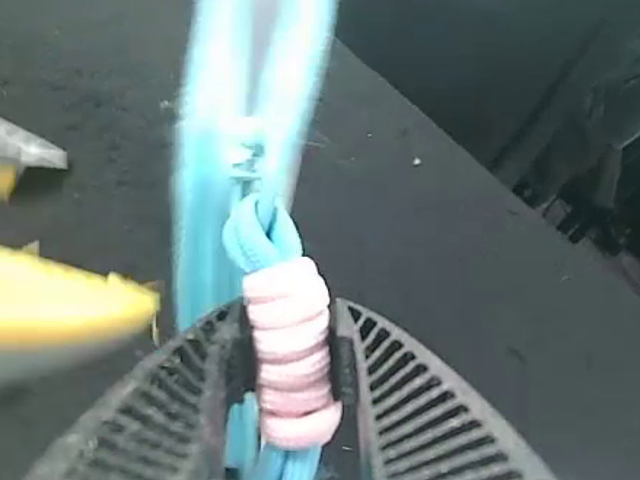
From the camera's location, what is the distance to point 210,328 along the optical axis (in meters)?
0.123

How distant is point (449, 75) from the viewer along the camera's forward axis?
750mm

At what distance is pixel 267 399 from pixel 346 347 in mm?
20

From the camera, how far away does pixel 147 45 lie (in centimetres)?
49.1

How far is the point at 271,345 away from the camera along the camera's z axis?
0.123m

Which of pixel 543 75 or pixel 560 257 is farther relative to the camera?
pixel 543 75

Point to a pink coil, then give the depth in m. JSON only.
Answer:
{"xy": [290, 358], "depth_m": 0.124}

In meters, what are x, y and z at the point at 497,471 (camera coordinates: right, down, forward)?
(0.023, 0.030, 0.086)

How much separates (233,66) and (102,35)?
0.369 m

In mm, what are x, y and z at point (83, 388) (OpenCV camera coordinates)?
(-109, 68, 314)

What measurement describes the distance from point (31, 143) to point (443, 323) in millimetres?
284

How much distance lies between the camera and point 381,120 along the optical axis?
52.8 cm

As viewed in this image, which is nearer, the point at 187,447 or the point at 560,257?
the point at 187,447

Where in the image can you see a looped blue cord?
(257, 242)

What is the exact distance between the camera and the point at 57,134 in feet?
1.344

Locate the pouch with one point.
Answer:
(254, 50)

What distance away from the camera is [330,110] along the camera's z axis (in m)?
0.515

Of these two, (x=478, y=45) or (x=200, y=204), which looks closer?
(x=200, y=204)

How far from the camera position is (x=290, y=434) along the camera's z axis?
0.126 m

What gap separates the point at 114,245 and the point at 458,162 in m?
0.280
